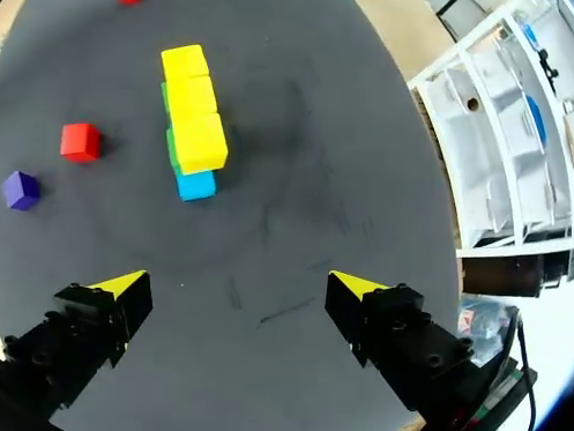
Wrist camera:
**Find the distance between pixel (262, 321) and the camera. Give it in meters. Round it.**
0.23

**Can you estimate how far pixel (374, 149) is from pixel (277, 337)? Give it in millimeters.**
243

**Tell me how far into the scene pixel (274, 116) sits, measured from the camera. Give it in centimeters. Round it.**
25

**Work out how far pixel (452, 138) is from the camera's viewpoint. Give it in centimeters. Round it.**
118

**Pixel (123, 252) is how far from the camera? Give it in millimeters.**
190

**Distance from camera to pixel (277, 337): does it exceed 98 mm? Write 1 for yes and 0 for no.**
1

